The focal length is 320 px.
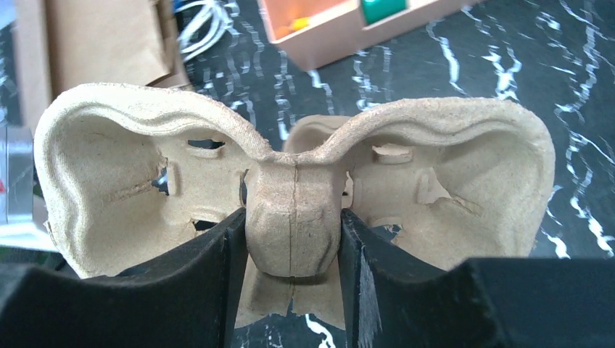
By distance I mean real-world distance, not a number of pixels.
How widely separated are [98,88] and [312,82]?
11.32 inches

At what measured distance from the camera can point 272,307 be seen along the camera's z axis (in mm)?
142

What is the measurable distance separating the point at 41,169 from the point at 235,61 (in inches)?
12.45

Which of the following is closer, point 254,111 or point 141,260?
point 141,260

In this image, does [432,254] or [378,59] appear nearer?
[432,254]

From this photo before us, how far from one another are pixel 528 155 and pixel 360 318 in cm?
8.6

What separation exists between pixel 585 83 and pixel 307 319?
37.6cm

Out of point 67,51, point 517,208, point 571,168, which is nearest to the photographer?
point 517,208

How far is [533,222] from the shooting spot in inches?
4.80

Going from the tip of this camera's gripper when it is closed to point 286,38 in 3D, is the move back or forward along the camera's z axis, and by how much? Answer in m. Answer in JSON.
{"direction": "forward", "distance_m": 0.141}

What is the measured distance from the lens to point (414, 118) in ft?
0.350

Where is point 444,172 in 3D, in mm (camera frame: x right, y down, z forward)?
(63, -2, 146)

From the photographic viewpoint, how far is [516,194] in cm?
12.3

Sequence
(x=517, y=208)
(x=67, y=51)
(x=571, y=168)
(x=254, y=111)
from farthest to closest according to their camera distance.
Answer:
(x=67, y=51)
(x=254, y=111)
(x=571, y=168)
(x=517, y=208)

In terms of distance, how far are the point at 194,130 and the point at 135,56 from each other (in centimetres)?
33.9

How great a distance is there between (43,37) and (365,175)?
533 mm

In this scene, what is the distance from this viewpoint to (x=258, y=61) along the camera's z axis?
39.4 cm

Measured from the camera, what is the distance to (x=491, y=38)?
0.314 meters

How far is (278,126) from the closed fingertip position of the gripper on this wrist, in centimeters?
25.1

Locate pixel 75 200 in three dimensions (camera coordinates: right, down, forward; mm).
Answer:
(-98, 10, 131)

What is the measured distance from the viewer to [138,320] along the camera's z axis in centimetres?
5.3

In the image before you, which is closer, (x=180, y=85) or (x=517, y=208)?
(x=517, y=208)

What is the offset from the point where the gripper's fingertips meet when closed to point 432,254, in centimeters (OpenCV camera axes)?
(6.8, 1.9, 0.1)

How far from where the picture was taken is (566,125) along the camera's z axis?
29.5 centimetres

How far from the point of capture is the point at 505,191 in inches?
5.00

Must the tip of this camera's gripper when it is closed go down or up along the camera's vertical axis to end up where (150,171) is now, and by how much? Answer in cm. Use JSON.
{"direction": "up", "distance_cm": 2.0}

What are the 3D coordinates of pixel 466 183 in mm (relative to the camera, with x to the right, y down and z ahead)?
(71, 3, 140)
